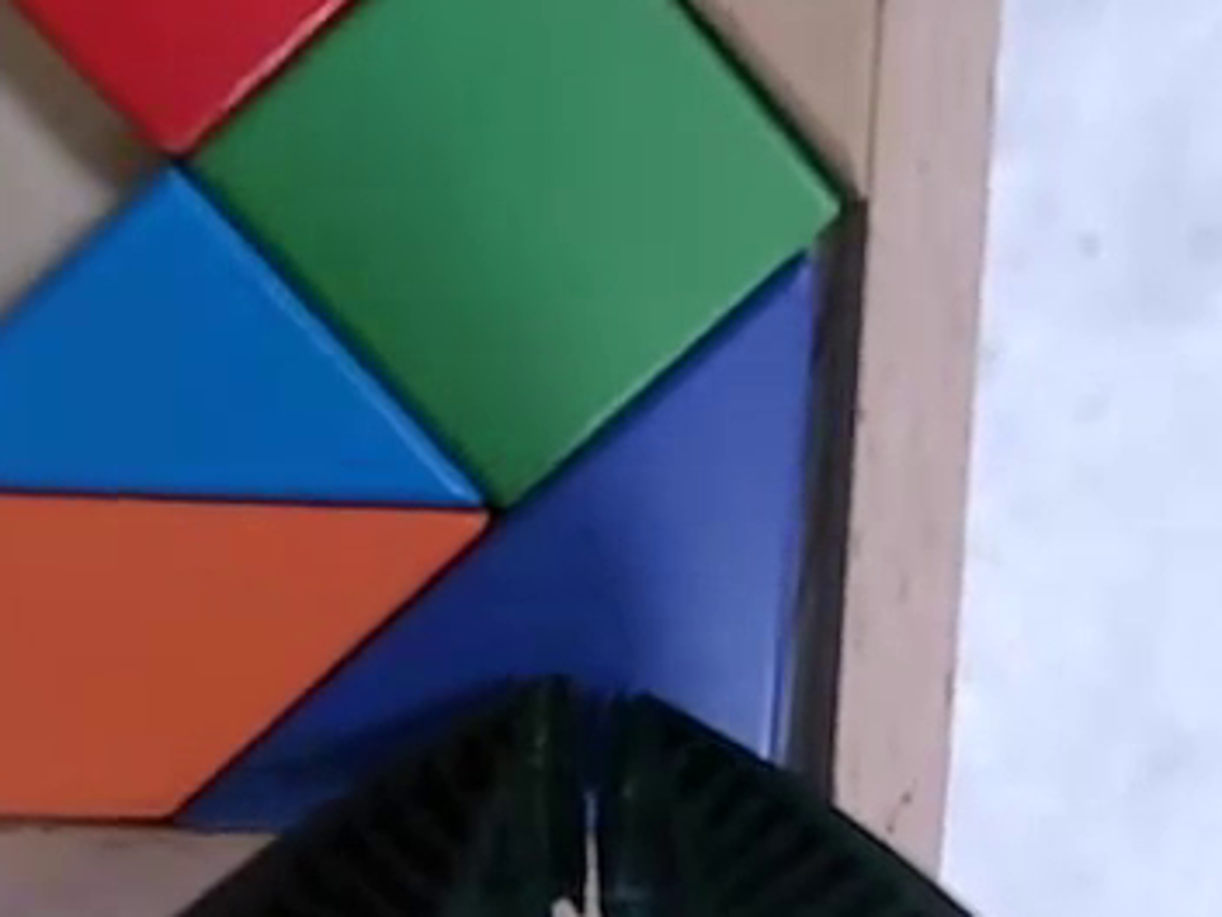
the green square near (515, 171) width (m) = 0.034
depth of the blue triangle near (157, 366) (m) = 0.115
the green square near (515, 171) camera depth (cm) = 11.5
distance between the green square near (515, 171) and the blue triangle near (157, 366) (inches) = 1.2
